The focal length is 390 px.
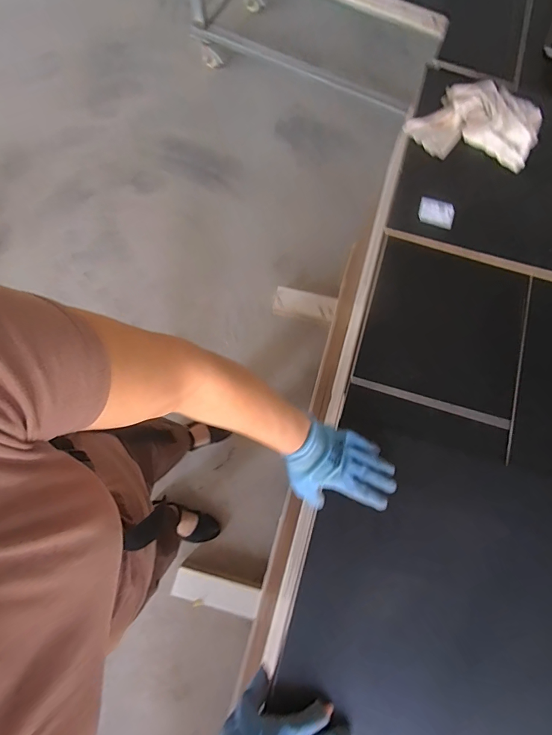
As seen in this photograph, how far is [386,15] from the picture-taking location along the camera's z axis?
1.31 meters

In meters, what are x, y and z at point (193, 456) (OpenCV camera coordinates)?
(-0.287, 0.309, 1.371)

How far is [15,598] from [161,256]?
1.64m

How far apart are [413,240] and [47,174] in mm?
1731

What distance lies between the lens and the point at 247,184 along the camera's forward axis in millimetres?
1763

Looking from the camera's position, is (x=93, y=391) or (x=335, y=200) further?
(x=335, y=200)

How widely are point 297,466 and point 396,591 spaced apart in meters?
0.25

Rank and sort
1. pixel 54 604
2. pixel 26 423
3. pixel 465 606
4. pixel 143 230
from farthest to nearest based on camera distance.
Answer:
pixel 143 230, pixel 465 606, pixel 54 604, pixel 26 423

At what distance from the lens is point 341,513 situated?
67.6 cm

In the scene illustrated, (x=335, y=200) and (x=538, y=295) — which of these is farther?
(x=335, y=200)

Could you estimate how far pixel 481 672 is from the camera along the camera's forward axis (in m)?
0.58

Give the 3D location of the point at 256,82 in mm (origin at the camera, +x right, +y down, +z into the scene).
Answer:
(-88, -1284, 1755)

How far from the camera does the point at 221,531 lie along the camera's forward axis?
1.33 metres

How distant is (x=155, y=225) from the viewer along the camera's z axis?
5.394 feet

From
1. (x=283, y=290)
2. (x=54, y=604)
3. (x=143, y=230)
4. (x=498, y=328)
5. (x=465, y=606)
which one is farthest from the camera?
(x=143, y=230)

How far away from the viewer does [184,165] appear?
1.75 m

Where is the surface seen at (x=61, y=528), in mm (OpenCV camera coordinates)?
(-128, 96, 236)

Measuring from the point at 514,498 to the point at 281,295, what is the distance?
3.470 feet

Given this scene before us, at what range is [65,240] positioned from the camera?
5.314 ft

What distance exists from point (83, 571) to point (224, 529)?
3.801 feet

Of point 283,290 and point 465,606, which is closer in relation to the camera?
point 465,606

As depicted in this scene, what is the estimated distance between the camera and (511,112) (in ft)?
2.47

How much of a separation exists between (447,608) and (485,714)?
0.17 meters
